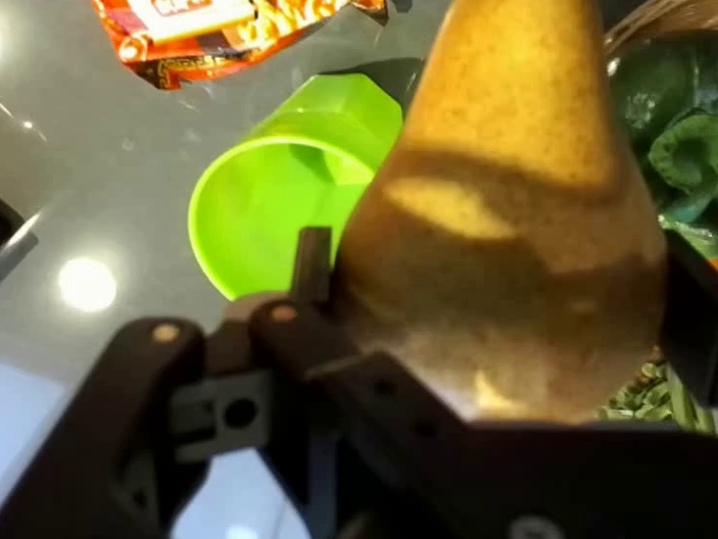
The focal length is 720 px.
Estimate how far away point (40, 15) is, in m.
0.378
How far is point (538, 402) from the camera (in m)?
0.130
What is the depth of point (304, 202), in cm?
37.0
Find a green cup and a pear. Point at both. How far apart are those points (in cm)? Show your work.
Green cup: at (286, 181), depth ≈ 36.8 cm
Pear: at (503, 252), depth ≈ 12.7 cm
Difference across the image ≈ 6.5 cm
Depth difference = 36.8 - 12.7 = 24.1 cm
Straight-line distance = √(difference across the image² + depth difference²) = √(6.5² + 24.1²) = 25.0 cm
